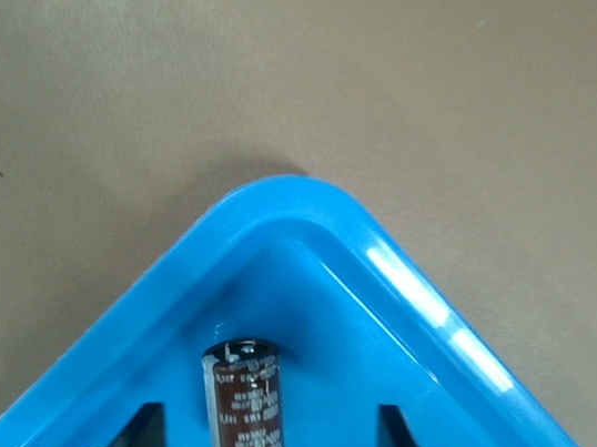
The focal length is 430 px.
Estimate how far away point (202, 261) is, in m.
0.14
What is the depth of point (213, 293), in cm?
17.3
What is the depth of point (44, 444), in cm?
16.9
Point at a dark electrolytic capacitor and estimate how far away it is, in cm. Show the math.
Position in the image: (241, 368)
Edge pixels: (208, 410), (280, 405)
Apparent size = sqrt((280 - 208)^2 + (410 - 405)^2) = 72 px
Physical size ≈ 2.7 cm
Distance = focal length * physical size / apparent size = 430 * 2.7 / 72 = 16.1 cm
